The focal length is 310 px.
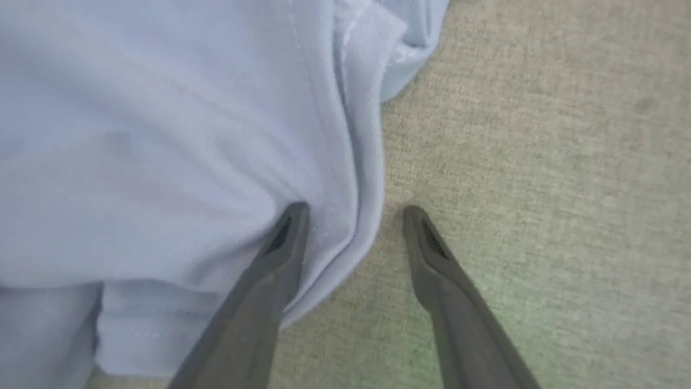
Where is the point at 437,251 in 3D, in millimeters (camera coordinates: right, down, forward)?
(26, 16, 90)

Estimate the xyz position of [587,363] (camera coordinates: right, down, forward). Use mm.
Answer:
(74, 51, 95)

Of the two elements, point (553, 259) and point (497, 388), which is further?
point (553, 259)

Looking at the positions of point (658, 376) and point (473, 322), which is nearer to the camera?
point (473, 322)

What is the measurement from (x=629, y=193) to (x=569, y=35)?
0.052 meters

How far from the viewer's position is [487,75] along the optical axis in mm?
99

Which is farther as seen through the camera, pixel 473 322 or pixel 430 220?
pixel 430 220

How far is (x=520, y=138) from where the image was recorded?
9.8 cm

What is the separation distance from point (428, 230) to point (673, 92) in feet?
0.292

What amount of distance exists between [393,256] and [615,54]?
0.094 m

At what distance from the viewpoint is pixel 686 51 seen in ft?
0.309

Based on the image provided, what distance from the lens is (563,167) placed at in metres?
0.097

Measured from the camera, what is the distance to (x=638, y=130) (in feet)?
0.307

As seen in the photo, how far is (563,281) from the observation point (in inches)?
3.80

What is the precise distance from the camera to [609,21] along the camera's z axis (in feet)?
0.311

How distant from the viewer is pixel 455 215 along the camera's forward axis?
10.0 cm

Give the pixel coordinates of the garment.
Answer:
(127,115)

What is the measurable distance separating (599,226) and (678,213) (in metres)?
0.025
